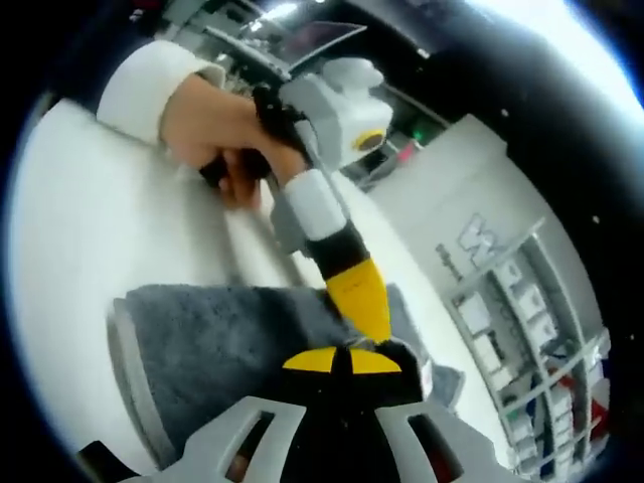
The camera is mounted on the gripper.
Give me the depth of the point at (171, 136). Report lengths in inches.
4.0 inches.
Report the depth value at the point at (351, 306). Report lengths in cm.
11.1 centimeters.
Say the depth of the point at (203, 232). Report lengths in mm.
131 millimeters.
